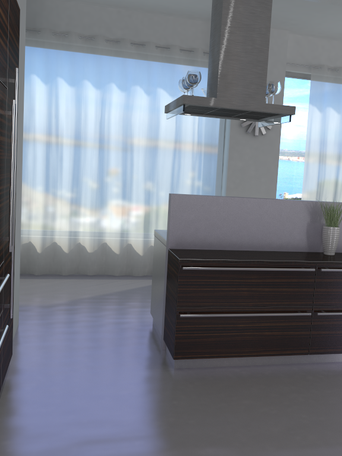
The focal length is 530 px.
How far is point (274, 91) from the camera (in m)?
4.588
